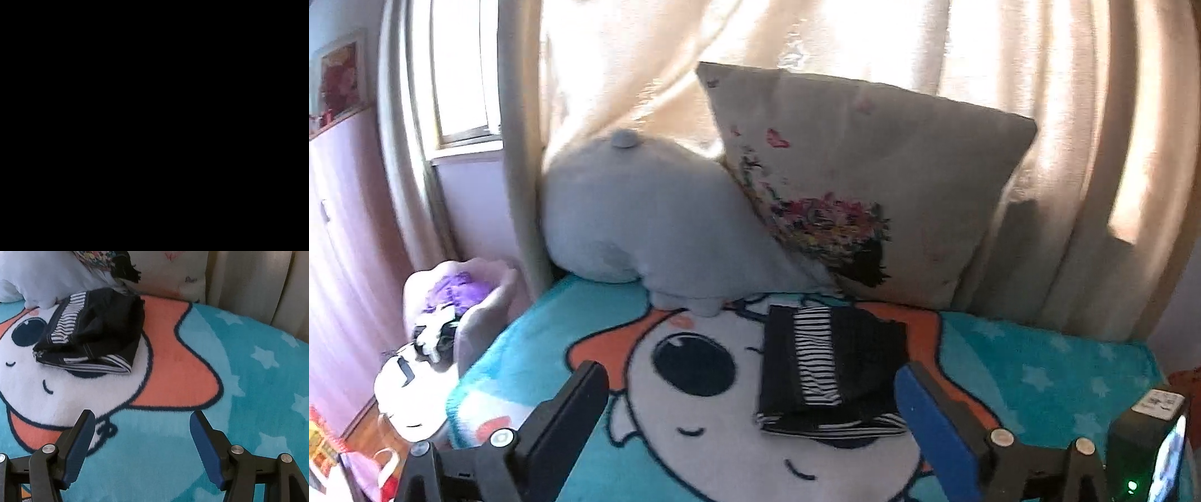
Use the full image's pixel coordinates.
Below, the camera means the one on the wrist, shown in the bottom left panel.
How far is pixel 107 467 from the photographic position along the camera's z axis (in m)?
0.17

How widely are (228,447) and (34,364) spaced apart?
28.7cm

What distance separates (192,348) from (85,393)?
172mm

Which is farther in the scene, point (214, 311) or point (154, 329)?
point (214, 311)

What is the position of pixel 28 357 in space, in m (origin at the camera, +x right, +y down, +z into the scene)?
(-0.216, -0.029, 0.254)

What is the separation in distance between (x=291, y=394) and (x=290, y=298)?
21.2 cm

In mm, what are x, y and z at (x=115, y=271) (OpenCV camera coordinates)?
(-74, -204, 306)

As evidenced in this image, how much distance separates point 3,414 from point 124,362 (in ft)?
0.65

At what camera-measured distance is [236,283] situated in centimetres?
31.4

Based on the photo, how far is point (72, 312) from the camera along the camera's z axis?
23.9 cm

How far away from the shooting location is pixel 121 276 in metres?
0.32

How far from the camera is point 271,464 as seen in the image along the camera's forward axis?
0.07 m

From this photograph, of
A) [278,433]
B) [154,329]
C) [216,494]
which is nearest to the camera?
[216,494]

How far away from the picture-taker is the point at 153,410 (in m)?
0.22

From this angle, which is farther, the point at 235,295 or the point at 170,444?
the point at 235,295

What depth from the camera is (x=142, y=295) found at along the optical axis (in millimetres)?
358

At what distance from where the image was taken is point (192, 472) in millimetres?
173
